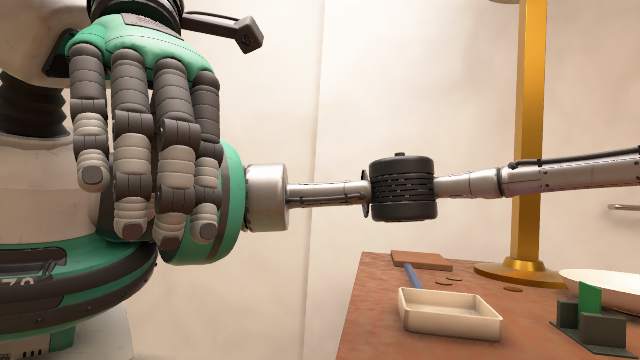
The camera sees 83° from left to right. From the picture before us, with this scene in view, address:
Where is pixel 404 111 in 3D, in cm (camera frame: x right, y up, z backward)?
(39.0, 31.6, -167.2)

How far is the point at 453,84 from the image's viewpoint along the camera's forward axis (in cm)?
164.6

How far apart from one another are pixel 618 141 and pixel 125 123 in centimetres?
192.9

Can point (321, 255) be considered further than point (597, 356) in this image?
Yes

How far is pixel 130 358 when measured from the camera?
526mm

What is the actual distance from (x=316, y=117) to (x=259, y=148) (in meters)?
0.327

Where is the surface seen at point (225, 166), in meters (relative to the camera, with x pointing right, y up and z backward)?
(-0.127, 0.018, -0.486)

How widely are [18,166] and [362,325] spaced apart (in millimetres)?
508

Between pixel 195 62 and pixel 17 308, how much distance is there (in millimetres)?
359

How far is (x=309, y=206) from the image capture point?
536 mm

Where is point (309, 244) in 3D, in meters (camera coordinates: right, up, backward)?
(-0.051, -0.314, -1.764)

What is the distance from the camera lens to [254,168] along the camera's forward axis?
53.1cm

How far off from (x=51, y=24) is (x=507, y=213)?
1.676 meters

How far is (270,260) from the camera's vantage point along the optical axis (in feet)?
5.867

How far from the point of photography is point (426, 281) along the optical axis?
96.2 cm

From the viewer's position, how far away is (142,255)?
0.496m

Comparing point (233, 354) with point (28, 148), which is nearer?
point (28, 148)

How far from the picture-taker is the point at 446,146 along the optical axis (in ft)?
5.365

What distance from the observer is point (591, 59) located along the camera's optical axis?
1565 millimetres

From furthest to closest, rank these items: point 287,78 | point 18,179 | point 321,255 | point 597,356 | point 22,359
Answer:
1. point 287,78
2. point 321,255
3. point 597,356
4. point 22,359
5. point 18,179

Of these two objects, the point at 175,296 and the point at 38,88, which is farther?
the point at 175,296

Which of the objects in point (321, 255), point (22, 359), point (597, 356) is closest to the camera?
point (22, 359)

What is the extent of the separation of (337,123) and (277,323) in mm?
1012
